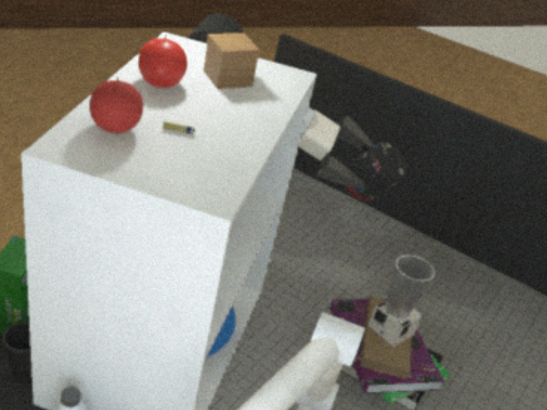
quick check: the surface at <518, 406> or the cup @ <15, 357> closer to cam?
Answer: The cup @ <15, 357> is closest.
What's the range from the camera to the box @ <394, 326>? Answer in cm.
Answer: I'd estimate 127.0 cm.
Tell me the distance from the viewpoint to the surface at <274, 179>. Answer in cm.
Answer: Estimated at 129.1 cm.
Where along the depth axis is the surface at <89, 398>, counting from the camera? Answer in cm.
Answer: It's 106.5 cm away.
